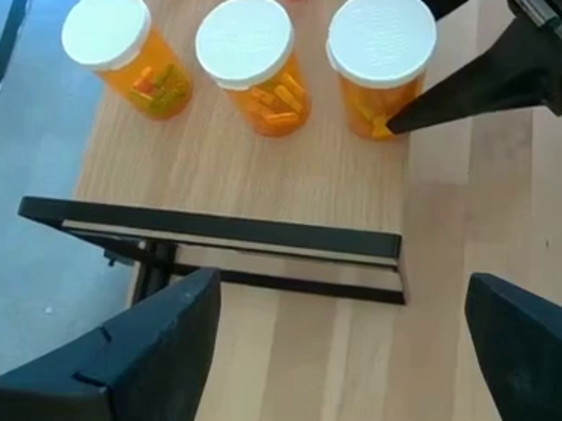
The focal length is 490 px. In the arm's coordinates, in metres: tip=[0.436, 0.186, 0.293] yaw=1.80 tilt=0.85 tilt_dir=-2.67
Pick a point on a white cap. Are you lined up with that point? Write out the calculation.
White cap: pixel (244, 33)
Spot straight below the gripper: (417, 407)
Offset right in the picture ≈ -0.051 m
Offset up in the picture ≈ 0.144 m
Picture right, in the arm's axes = (cos(yaw), sin(yaw)) = (cos(1.80), sin(1.80)) = (-0.227, 0.974)
Picture up, in the arm's axes = (-sin(yaw), cos(yaw)) = (-0.974, -0.227)
Move = offset right · picture right + offset up · picture up = -0.051 · (-0.227, 0.974) + 0.144 · (-0.974, -0.227) = (-0.129, -0.082) m
Target = tip + move = (0.436, 0.186) + (-0.129, -0.082) = (0.307, 0.104) m
Length of the move = √((-0.129)² + (-0.082)²) = 0.153 m
Lined up (within 0.02 m)? 0.153 ≥ 0.02, so no
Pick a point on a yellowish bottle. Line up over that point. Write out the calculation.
Yellowish bottle: pixel (113, 44)
Spot straight below the gripper: (417, 407)
Offset right in the picture ≈ -0.119 m
Offset up in the picture ≈ 0.153 m
Picture right, in the arm's axes = (cos(yaw), sin(yaw)) = (cos(1.80), sin(1.80)) = (-0.227, 0.974)
Picture up, in the arm's axes = (-sin(yaw), cos(yaw)) = (-0.974, -0.227)
Move = offset right · picture right + offset up · picture up = -0.119 · (-0.227, 0.974) + 0.153 · (-0.974, -0.227) = (-0.122, -0.151) m
Target = tip + move = (0.436, 0.186) + (-0.122, -0.151) = (0.314, 0.035) m
Length of the move = √((-0.122)² + (-0.151)²) = 0.194 m
Lined up before moving (within 0.02 m)? 0.194 ≥ 0.02, so no
